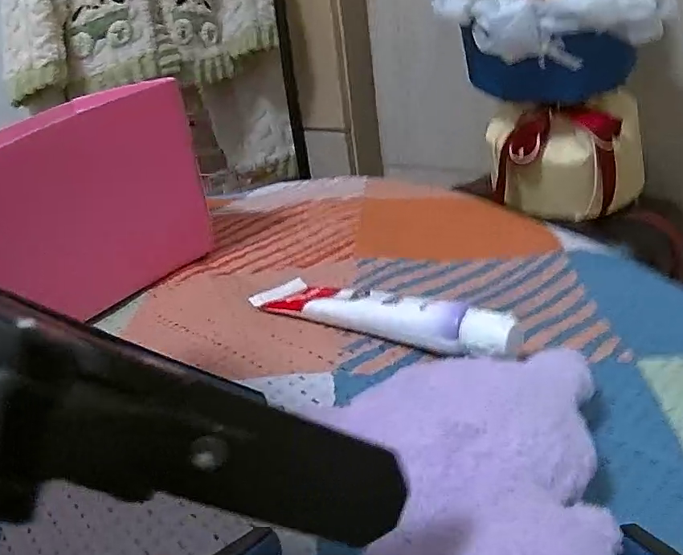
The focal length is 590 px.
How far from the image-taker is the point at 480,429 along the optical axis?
5.63 inches

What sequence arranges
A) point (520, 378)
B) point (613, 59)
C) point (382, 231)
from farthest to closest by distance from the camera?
point (613, 59), point (382, 231), point (520, 378)

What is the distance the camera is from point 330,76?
1.231 m

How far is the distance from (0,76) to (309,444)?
173.2 cm

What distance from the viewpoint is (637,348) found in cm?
22.4

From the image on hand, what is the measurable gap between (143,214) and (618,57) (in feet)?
1.656

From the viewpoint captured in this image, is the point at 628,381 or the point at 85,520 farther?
the point at 628,381

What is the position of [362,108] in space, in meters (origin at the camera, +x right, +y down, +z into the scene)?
(0.036, -0.365, 1.259)

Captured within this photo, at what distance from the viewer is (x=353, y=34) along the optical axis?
3.903 ft

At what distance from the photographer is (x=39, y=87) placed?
941mm

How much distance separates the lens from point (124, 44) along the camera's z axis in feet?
3.299

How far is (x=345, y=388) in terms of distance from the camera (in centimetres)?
21.6

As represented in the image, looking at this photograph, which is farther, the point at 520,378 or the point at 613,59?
the point at 613,59

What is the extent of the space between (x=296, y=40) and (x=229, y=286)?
106.3 cm

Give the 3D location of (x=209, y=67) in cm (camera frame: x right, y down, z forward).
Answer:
(-27.3, -42.5, 113.5)

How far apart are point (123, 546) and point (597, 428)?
16.1 cm

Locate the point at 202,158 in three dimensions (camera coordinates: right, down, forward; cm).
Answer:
(-37.8, -32.7, 156.6)

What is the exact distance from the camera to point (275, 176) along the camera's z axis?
1.345 metres

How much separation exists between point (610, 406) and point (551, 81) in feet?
1.610

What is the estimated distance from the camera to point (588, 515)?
4.74 inches

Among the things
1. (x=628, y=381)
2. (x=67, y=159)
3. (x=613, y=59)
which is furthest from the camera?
(x=613, y=59)

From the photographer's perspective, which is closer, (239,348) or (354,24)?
(239,348)

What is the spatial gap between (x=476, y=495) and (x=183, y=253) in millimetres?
266
